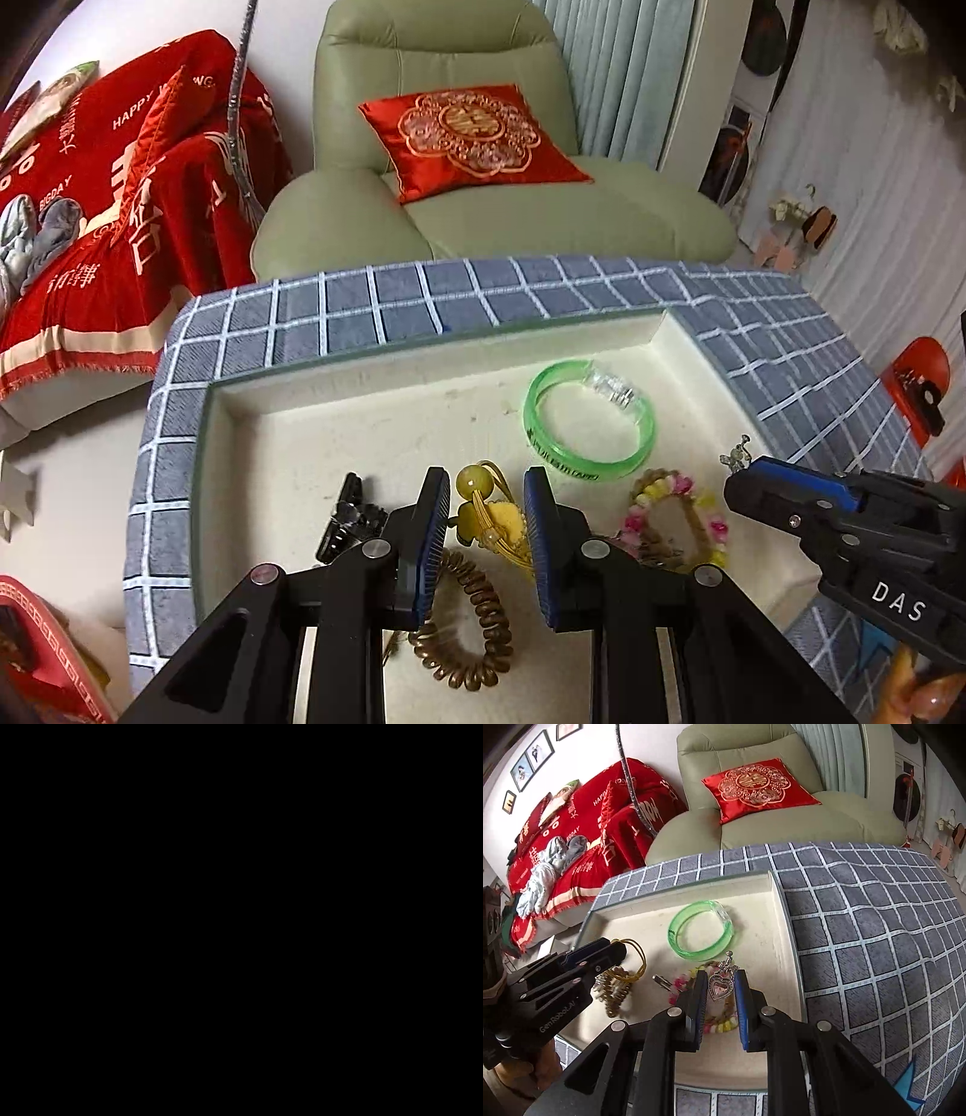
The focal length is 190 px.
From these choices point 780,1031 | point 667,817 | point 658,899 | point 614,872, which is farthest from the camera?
point 667,817

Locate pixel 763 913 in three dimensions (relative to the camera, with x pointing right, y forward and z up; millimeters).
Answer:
(49, 207, 19)

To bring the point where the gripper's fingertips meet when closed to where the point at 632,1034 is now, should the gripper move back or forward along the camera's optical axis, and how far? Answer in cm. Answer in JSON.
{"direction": "back", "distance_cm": 6.4}

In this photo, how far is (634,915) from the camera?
26.4cm

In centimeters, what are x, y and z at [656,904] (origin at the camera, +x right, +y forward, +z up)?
(-8.8, 24.6, 3.6)

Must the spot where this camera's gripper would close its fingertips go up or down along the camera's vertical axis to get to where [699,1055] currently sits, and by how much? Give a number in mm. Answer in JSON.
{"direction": "down", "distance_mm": 75}

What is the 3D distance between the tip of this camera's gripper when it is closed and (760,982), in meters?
0.05

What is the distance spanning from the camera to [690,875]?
11.50 inches

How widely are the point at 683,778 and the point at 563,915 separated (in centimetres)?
116.5

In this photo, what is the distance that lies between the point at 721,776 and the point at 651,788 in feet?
1.84

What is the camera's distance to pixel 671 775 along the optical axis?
98.9cm

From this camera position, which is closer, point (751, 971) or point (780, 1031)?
point (780, 1031)

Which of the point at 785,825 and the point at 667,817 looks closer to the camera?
the point at 785,825

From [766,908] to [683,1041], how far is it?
0.17m

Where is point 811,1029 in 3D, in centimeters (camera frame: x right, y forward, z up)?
(4.0, 6.7, -4.4)

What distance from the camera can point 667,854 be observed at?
0.50 metres

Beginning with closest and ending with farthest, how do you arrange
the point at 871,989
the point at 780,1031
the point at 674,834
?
the point at 780,1031 < the point at 871,989 < the point at 674,834

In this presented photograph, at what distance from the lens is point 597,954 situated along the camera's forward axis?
0.13 m

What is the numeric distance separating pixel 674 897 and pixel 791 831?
0.43 m

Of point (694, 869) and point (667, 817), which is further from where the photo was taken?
point (667, 817)

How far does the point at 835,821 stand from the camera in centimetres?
44.0

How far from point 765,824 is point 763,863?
359 mm

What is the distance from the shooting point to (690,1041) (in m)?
0.06

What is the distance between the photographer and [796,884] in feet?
0.72

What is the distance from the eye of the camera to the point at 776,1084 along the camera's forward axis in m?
0.04

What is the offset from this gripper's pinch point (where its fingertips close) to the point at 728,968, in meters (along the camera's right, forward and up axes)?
(0.005, 0.005, 0.008)

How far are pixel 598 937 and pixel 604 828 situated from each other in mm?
608
